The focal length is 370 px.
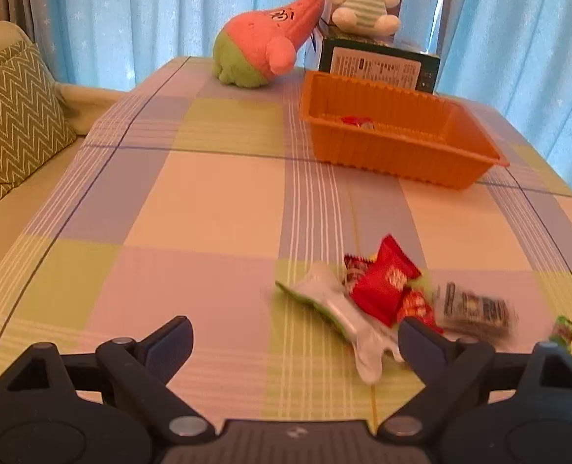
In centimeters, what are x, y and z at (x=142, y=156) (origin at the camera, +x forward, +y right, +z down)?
(43.0, -17.9, -9.4)

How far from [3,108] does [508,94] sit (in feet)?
4.538

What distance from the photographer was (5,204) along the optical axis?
2.606ft

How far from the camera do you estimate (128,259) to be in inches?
12.06

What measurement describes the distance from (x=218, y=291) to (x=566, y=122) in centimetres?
102.8

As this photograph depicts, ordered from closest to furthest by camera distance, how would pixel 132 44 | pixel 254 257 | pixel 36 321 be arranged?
1. pixel 36 321
2. pixel 254 257
3. pixel 132 44

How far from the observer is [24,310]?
0.248m

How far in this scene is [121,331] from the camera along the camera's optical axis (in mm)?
254

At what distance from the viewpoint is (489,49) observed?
74.7 cm

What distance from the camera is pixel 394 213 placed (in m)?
0.398

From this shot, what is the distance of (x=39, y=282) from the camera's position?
0.271 meters

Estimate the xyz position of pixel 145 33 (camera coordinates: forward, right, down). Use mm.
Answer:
(966, -441, -617)

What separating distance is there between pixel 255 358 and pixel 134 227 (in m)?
0.179

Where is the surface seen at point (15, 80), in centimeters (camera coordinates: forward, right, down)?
(79.4, -80.0, -44.5)

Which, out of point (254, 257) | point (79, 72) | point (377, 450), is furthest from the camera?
point (79, 72)

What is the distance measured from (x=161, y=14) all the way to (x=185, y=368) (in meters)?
1.033

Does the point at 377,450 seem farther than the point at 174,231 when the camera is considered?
No

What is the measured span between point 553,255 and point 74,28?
1.460 m

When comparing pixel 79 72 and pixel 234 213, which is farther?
pixel 79 72

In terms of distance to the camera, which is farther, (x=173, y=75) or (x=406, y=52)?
(x=173, y=75)

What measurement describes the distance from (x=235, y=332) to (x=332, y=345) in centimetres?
7.4

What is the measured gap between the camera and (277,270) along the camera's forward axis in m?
0.318

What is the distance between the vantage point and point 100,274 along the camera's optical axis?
290mm
